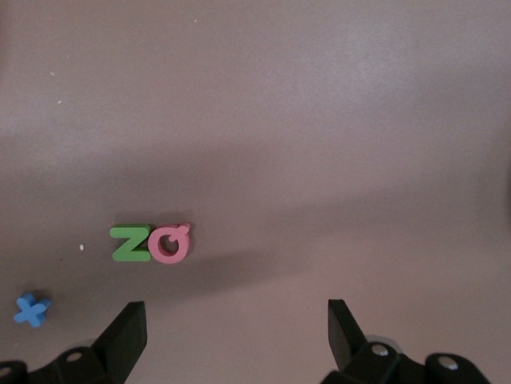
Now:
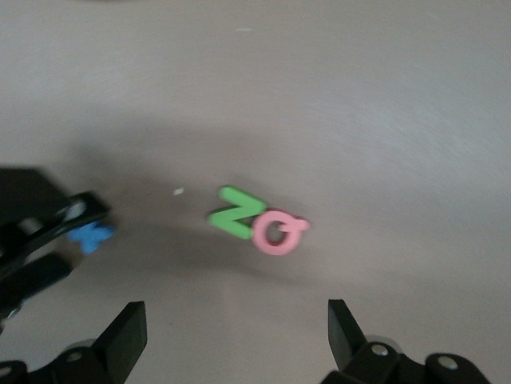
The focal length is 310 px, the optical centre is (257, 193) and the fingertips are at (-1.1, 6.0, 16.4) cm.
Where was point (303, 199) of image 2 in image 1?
[177, 209]
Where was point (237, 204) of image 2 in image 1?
[127, 237]
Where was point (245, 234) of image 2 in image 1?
[147, 256]
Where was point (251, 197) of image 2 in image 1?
[134, 226]
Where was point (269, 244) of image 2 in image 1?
[168, 256]
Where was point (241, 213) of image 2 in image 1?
[134, 242]
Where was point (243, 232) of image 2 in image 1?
[145, 255]
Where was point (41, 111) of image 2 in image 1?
out of view
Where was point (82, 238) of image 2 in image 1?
[26, 317]
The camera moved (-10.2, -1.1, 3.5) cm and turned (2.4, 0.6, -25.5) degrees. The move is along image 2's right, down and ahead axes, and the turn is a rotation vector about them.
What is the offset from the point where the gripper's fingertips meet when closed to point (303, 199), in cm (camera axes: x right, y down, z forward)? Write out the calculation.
Same point in image 1: (177, 209)
Lens distortion: small
Corrected for the turn = (177, 209) rotated by (-2.4, -0.6, 25.5) degrees = (172, 185)
Shift in x = 172 - 303 = -131 px
Pixels from centre = 172 - 257 = -85 px
Depth = (focal length × move right - pixels from centre × move ahead) / shift = (310 × (-10.2) - (-85) × 3.5) / (-131) = (-3162 - (-297.5)) / (-131) = -2864.5 / (-131) = 21.9 cm
Right of the camera = (x - centre x) × depth / focal length = (303 - 257) × 21.9 / 310 = 3.2 cm
Down from the camera = (y - centre y) × depth / focal length = (199 - 193) × 21.9 / 310 = 0.4 cm
Offset = (right, down, depth) - fingertips = (3.2, 0.4, 21.9) - (-1.1, 6.0, 16.4) = (4.3, -5.6, 5.5) cm
Between the fingers? no
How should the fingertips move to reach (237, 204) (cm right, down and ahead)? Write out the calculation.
Same point in image 1: (127, 237)
Lens distortion: small
Corrected for the turn = (127, 237) rotated by (-2.4, -0.6, 25.5) degrees = (114, 189)
Shift in x = 114 - 237 = -123 px
Pixels from centre = 114 - 257 = -143 px
Depth = (focal length × move right - pixels from centre × move ahead) / shift = (310 × (-10.2) - (-143) × 3.5) / (-123) = (-3162 - (-500.5)) / (-123) = -2661.5 / (-123) = 21.6 cm
Right of the camera = (x - centre x) × depth / focal length = (237 - 257) × 21.6 / 310 = -1.4 cm
Down from the camera = (y - centre y) × depth / focal length = (204 - 193) × 21.6 / 310 = 0.8 cm
Offset = (right, down, depth) - fingertips = (-1.4, 0.8, 21.6) - (-1.1, 6.0, 16.4) = (-0.3, -5.2, 5.2) cm
Between the fingers? no
